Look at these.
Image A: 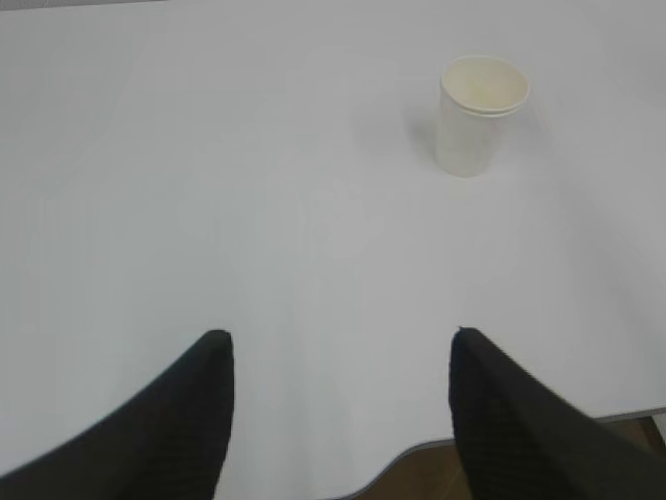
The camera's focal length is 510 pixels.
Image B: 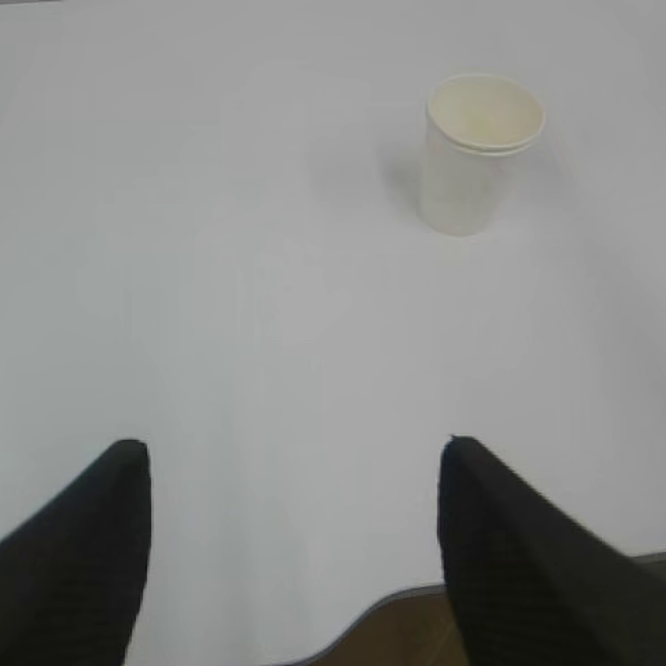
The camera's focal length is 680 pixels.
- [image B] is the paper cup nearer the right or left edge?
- Right
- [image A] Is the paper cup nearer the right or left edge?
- Right
